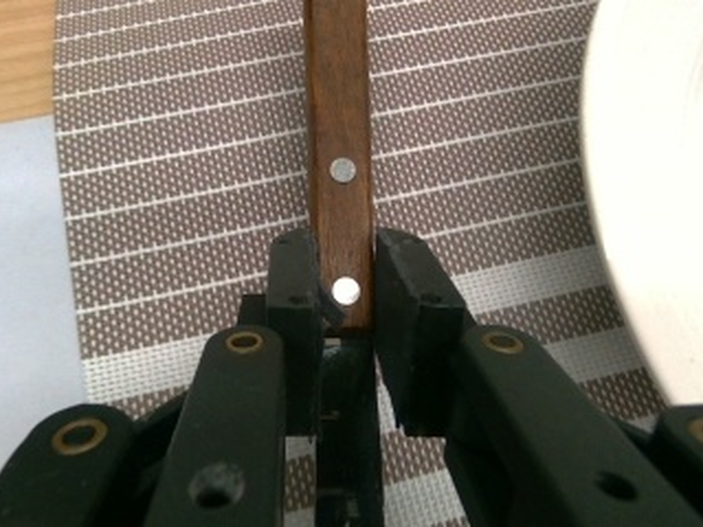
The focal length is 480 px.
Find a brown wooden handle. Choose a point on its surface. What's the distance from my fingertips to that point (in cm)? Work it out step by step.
Where the fingertips would meet: pixel (339, 272), depth ~ 11.2 cm
Brown wooden handle: pixel (343, 249), depth ~ 9.9 cm
Ahead = object depth - fingertip depth = 9.9 - 11.2 = -1.3 cm
Right of the fingertips ~ 0.0 cm
Down from the fingertips ~ -0.5 cm
Total distance = sqrt(ahead**2 + right**2 + down**2) = sqrt((-1.3)**2 + 0.0**2 + (-0.5)**2) = 1.4 cm
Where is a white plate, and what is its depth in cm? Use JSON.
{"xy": [673, 69], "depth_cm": 11.4}
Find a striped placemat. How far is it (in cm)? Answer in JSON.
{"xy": [179, 71], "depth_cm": 14.3}
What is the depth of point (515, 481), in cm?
5.5
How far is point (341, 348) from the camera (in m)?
0.097
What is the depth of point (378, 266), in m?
0.097
